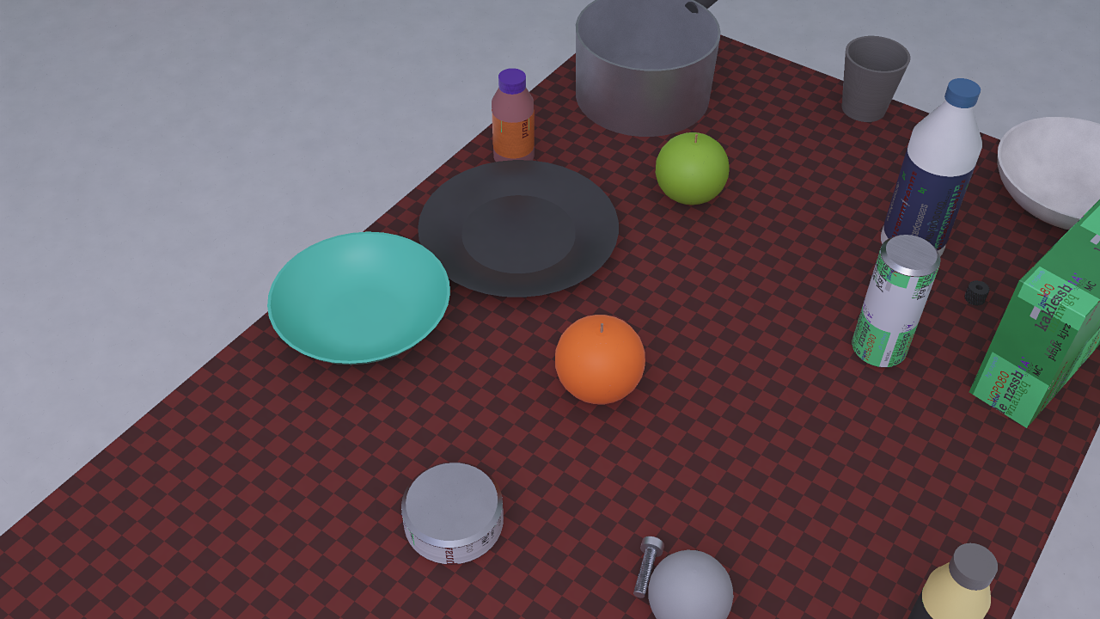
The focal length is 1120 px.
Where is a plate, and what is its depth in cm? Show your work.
Position in the image: (519, 228)
Edge pixels: (418, 228), (618, 228)
Apparent size = 618 - 418 = 200 px
True size: about 21.4 cm
Depth = focal length * true size / apparent size = 1120 * 21.4 / 200 = 119.8 cm
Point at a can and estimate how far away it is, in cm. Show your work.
Position in the image: (895, 300)
Edge pixels: (867, 291), (922, 311)
Apparent size = sqrt((922 - 867)^2 + (311 - 291)^2) = 59 px
True size: about 5.2 cm
Depth = focal length * true size / apparent size = 1120 * 5.2 / 59 = 98.7 cm
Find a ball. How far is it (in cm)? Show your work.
Position in the image: (690, 587)
Edge pixels: (649, 584), (731, 584)
Apparent size = 731 - 649 = 82 px
True size: about 6.3 cm
Depth = focal length * true size / apparent size = 1120 * 6.3 / 82 = 86.0 cm
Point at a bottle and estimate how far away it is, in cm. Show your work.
Position in the image: (937, 168)
Edge pixels: (904, 154), (970, 176)
Apparent size = sqrt((970 - 904)^2 + (176 - 154)^2) = 70 px
True size: about 6.6 cm
Depth = focal length * true size / apparent size = 1120 * 6.6 / 70 = 105.6 cm
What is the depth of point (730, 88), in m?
1.393
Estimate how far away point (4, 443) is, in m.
2.000
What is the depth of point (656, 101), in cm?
128.8
